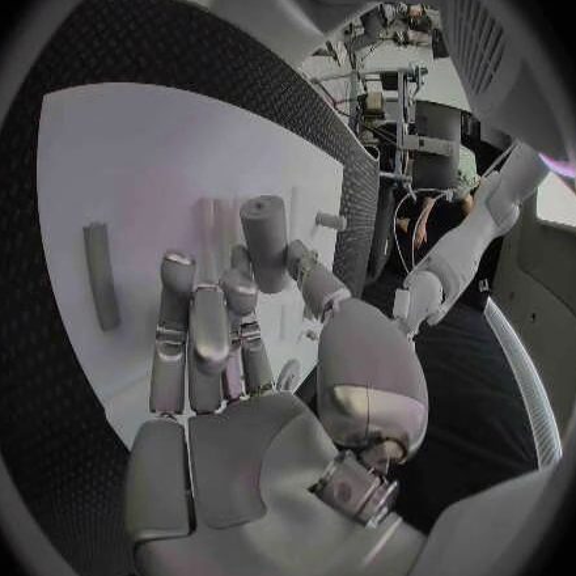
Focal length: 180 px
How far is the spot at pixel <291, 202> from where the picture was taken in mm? 196
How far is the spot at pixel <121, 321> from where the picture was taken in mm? 83
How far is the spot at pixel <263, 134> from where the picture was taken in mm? 143
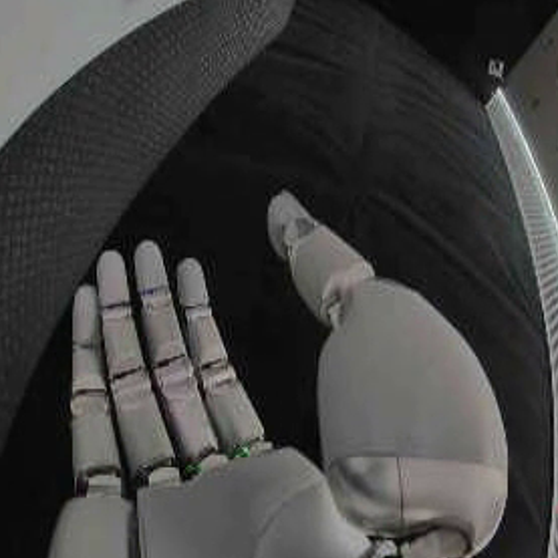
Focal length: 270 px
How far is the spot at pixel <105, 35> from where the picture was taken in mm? 135
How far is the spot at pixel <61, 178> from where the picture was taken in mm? 156
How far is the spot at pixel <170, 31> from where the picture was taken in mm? 204
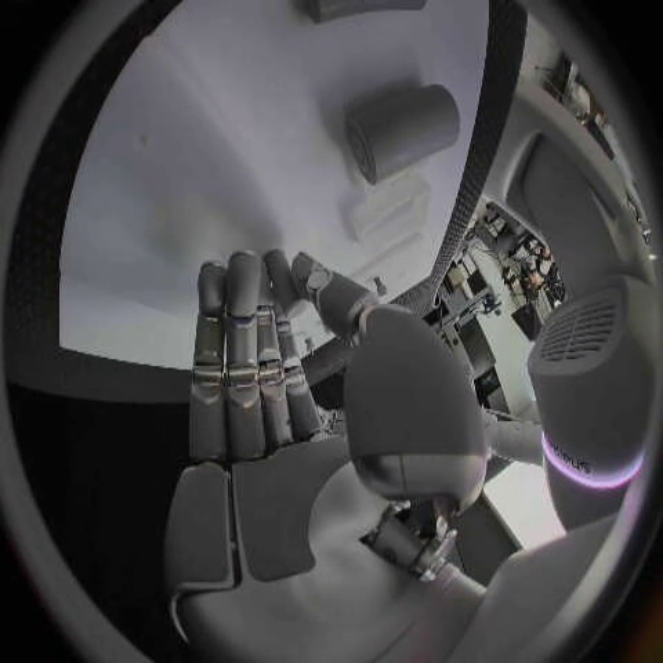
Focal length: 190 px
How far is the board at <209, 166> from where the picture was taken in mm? 65
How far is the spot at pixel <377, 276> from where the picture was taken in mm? 227
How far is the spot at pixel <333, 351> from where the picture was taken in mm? 482
